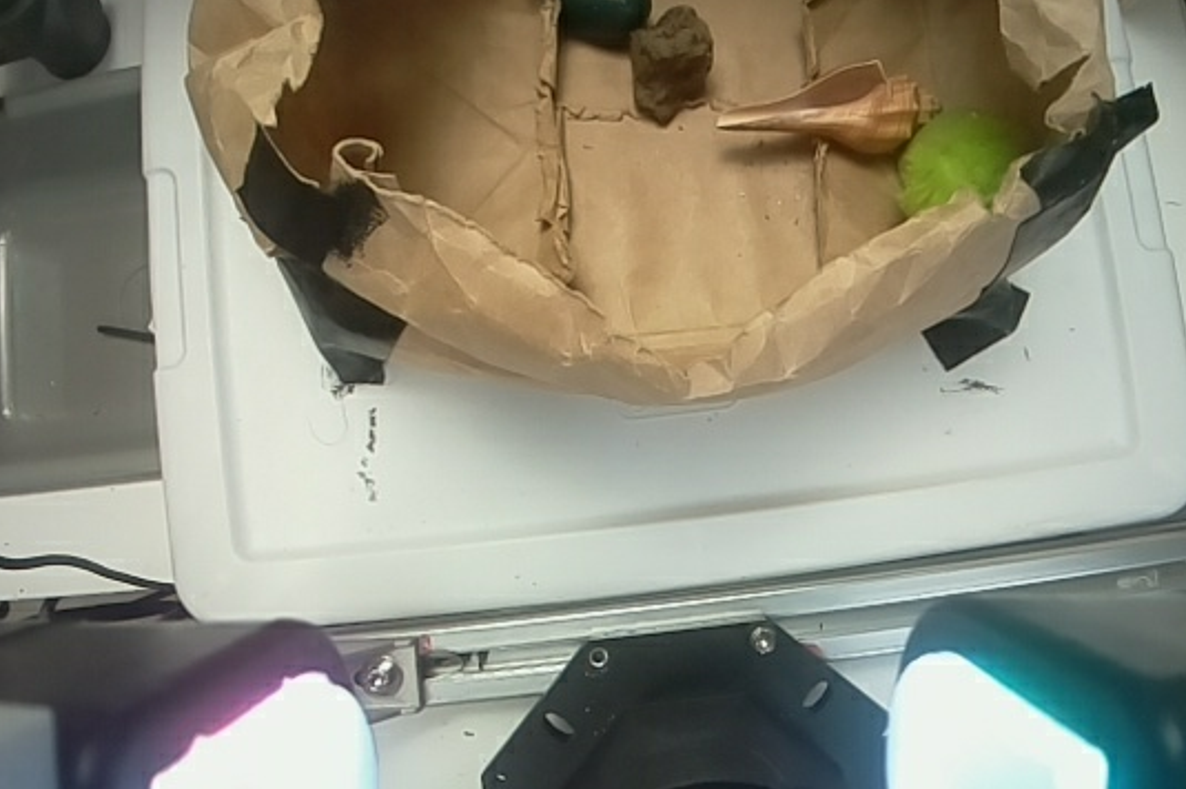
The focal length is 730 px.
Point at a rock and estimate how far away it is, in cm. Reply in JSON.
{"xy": [672, 60], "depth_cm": 27.0}
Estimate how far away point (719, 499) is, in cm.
28.1
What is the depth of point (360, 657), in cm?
28.1
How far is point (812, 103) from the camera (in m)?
0.28
